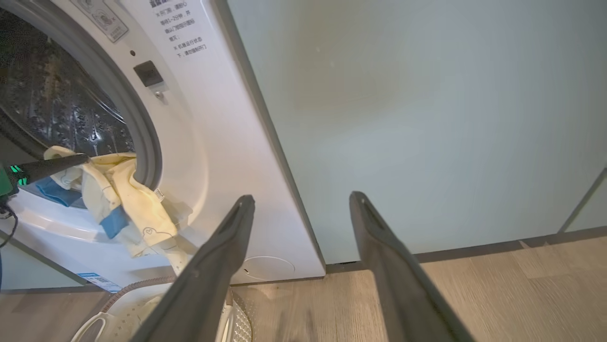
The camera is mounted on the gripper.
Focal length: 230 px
Distance of the spot at x=360, y=12 from the lens? A rough figure will do. -> 18 centimeters
Distance of the spot at x=468, y=315 from the lens? A rough figure will do. -> 41 centimeters
Distance of the spot at x=495, y=316 from the lens? A rough figure will do. -> 40 centimeters
